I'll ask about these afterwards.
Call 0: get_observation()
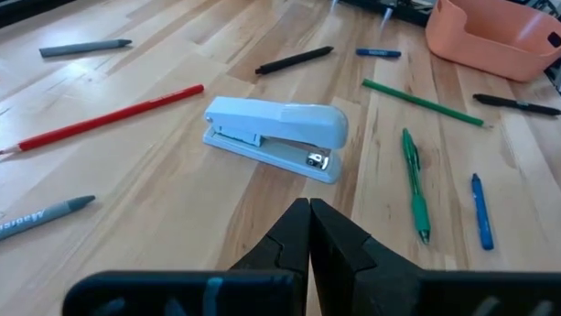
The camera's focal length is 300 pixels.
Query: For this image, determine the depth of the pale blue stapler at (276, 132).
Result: Approximately 23.9 cm.
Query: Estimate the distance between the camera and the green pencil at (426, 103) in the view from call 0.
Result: Approximately 37.3 cm.
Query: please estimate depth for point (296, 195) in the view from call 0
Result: Approximately 24.2 cm.
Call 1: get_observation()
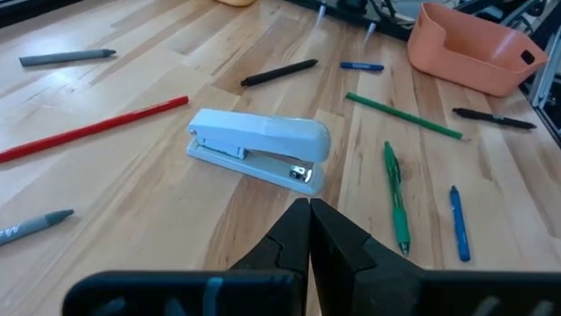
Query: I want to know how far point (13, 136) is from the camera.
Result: Approximately 23.7 cm.
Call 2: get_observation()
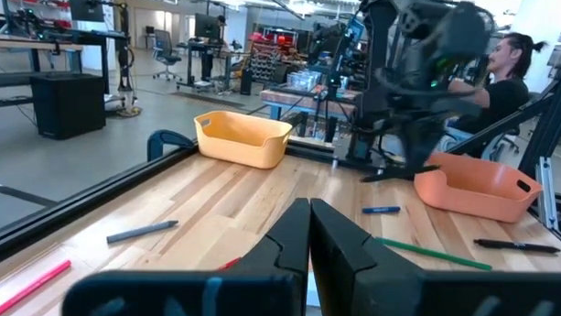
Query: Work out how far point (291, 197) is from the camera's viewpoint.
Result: Approximately 53.2 cm.
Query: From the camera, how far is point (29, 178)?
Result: Approximately 217.6 cm.
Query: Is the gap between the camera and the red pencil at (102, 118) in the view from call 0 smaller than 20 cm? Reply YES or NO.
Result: NO.
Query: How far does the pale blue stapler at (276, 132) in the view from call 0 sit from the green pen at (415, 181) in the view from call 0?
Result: Approximately 13.9 cm.
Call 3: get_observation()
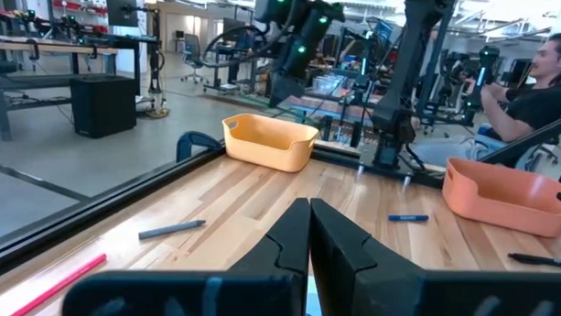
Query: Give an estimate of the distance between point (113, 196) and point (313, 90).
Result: Approximately 176.3 cm.
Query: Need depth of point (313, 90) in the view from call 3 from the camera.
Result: Approximately 205.0 cm.
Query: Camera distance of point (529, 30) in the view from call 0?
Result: Approximately 51.5 cm.
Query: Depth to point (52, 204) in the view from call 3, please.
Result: Approximately 191.0 cm.
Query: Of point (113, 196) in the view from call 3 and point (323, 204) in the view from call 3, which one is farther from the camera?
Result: Point (113, 196) in the view from call 3.
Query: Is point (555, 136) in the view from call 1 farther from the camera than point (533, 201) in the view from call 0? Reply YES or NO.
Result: YES.
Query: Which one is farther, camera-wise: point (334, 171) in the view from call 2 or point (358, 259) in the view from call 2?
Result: Point (334, 171) in the view from call 2.
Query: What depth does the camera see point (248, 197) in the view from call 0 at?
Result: Approximately 23.3 cm.
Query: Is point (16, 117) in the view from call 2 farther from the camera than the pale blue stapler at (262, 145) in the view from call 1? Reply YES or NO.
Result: YES.
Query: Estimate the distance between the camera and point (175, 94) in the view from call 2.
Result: Approximately 533.7 cm.
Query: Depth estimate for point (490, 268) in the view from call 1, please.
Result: Approximately 24.6 cm.
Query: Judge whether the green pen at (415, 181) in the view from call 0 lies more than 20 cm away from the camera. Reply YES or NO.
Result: YES.
